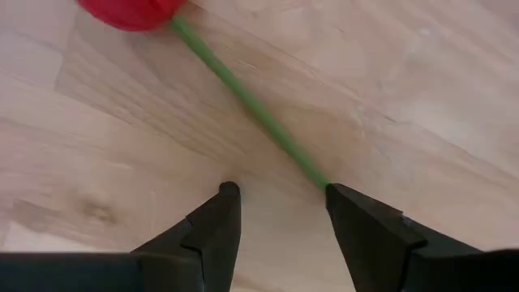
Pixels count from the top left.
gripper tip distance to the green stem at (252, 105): 39 millimetres
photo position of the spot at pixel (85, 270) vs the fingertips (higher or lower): lower
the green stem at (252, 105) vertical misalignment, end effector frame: up 35 millimetres
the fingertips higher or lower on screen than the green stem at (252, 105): lower
